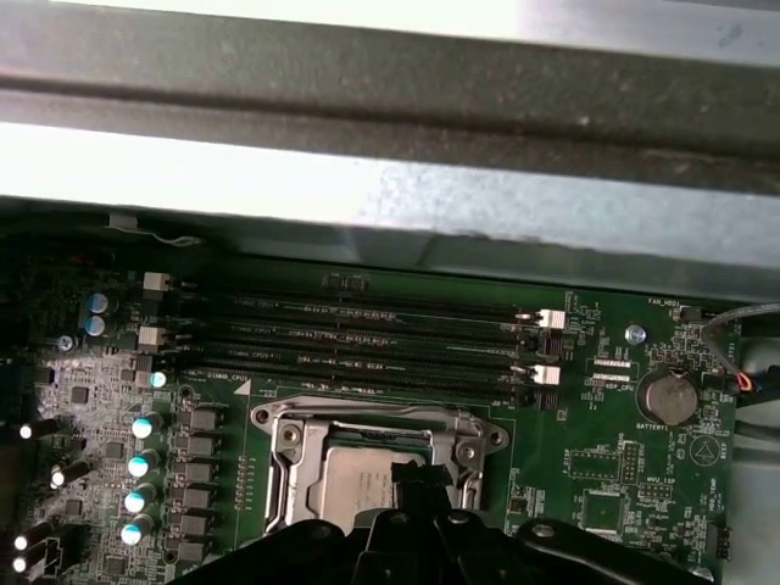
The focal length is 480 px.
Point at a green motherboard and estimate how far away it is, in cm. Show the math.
Pixel: (602, 401)
Edges: (59, 420), (733, 416)
Size in the image = sqrt((733 - 59)^2 + (420 - 416)^2) = 674 px
Actual size: about 27.3 cm
Distance from the camera = focal length * actual size / size in the image = 480 * 27.3 / 674 = 19.4 cm
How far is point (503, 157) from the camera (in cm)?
4.5
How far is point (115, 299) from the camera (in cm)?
19.3
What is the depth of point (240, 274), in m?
0.194
